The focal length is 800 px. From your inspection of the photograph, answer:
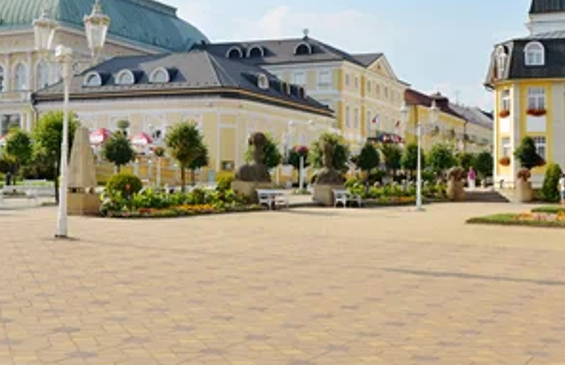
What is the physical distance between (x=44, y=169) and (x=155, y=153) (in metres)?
9.62

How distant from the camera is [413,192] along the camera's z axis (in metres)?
42.0

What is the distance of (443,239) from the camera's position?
58.7ft

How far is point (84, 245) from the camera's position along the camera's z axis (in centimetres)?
1473

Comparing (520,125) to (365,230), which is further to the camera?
(520,125)

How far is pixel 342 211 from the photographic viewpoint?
30.6 meters

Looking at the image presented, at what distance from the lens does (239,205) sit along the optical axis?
28.6 metres

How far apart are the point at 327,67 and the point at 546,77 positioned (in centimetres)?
3075

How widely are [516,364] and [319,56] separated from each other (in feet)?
242

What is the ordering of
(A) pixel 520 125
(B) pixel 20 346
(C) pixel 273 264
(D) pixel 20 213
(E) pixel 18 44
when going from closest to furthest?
1. (B) pixel 20 346
2. (C) pixel 273 264
3. (D) pixel 20 213
4. (A) pixel 520 125
5. (E) pixel 18 44

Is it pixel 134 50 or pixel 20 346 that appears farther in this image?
pixel 134 50

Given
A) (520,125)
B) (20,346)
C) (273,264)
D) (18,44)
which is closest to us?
(20,346)

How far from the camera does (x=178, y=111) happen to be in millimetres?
57910

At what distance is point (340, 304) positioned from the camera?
884 centimetres

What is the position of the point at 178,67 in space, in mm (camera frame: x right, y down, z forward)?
(-7895, -8674, 59996)

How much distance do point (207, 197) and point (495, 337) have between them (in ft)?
71.2

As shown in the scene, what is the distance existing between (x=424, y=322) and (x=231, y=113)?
1983 inches

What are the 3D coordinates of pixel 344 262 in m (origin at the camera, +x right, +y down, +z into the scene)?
(0.99, 1.29, 12.91)

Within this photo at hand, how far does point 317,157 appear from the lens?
2026 inches

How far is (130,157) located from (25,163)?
9.15 m

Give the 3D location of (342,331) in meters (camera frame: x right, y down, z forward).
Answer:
(0.55, 1.37, 7.37)

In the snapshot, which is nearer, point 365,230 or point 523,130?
point 365,230

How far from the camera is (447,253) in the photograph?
14893 millimetres
